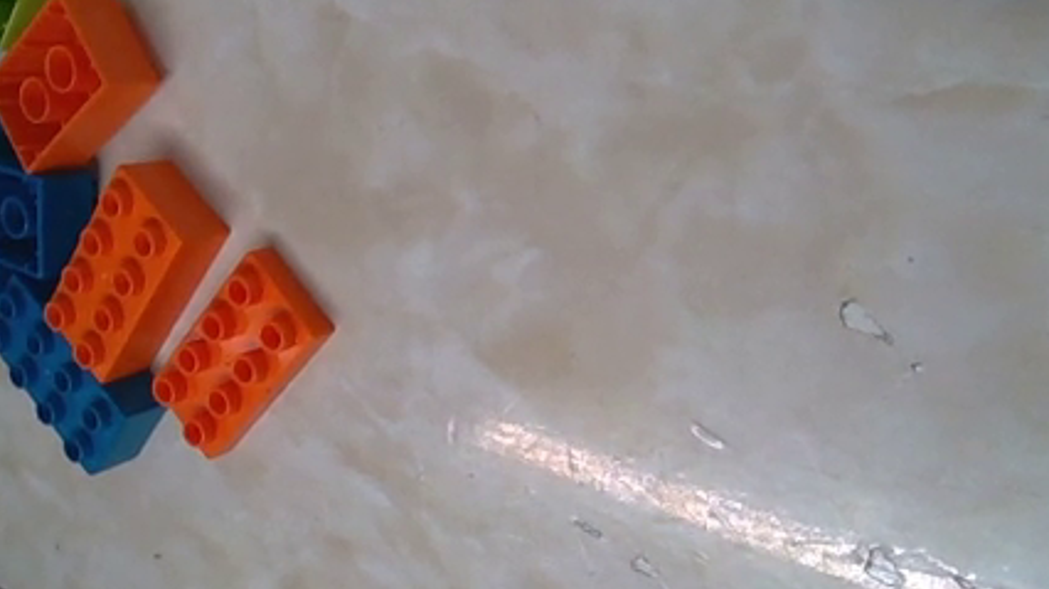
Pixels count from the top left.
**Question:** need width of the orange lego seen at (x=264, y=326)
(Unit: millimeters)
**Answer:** My estimate is 31 mm.

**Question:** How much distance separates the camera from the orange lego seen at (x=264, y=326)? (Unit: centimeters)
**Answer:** Estimated at 26.6 cm.

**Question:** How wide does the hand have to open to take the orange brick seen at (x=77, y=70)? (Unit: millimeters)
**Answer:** About 36 mm across.

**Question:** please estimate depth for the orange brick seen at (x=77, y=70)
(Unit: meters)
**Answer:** It's roughly 0.271 m from the lens.

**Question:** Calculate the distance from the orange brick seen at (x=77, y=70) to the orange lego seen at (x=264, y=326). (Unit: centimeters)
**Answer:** About 9.0 cm, straight-line.

